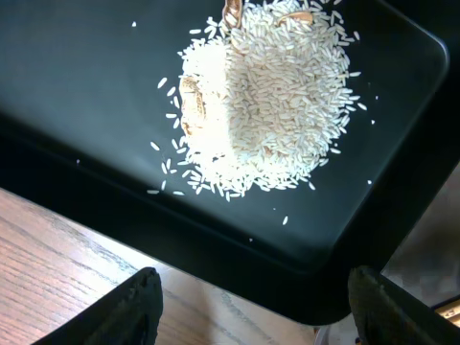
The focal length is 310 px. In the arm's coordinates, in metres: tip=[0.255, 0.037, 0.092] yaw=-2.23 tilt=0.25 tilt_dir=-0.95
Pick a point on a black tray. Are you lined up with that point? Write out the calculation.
Black tray: at (57, 90)
Spot straight below the gripper: (240, 192)
Gap right in the picture ≈ -0.103 m
Gap up in the picture ≈ 0.061 m
Picture right, in the arm's axes = (cos(yaw), sin(yaw)) = (cos(-2.23), sin(-2.23)) = (-0.612, -0.790)
Picture up, in the arm's axes = (-sin(yaw), cos(yaw)) = (0.790, -0.612)
Move = gap right × picture right + gap up × picture up = -0.103 × (-0.612, -0.790) + 0.061 × (0.790, -0.612) = (0.111, 0.044) m
New position = tip + move = (0.255, 0.037) + (0.111, 0.044) = (0.366, 0.081) m
Length of the move = √(0.111² + 0.044²) = 0.119 m
Lined up (within 0.02 m)? 0.119 ≥ 0.02, so no
